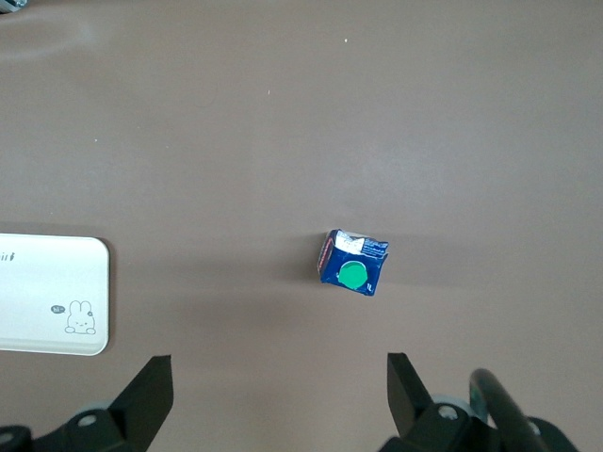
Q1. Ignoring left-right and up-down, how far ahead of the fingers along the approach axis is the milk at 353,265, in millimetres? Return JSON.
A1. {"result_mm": 268}

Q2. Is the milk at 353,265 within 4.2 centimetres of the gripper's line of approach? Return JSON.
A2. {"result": false}

